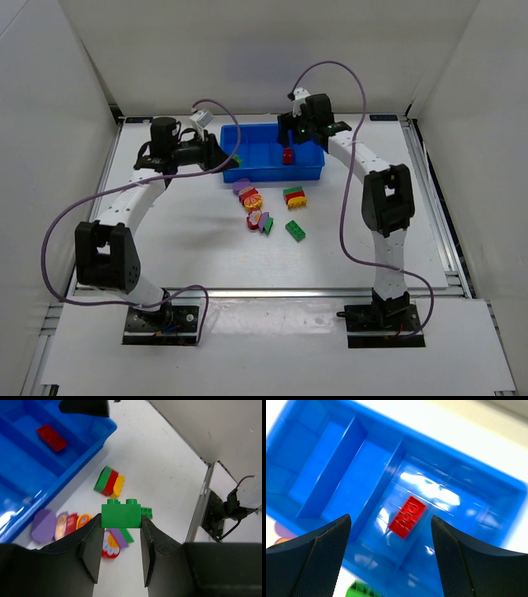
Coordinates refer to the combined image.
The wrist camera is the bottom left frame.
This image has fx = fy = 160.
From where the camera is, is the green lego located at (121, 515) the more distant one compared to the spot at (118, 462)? No
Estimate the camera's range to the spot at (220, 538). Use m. Depth: 0.580m.
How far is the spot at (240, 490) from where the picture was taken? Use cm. Roughly 49.6cm.
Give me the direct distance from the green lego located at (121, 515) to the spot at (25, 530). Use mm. Roughly 262mm in a straight line.
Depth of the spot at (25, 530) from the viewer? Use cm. Around 30.3cm.
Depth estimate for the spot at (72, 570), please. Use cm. 6.7cm from the camera.
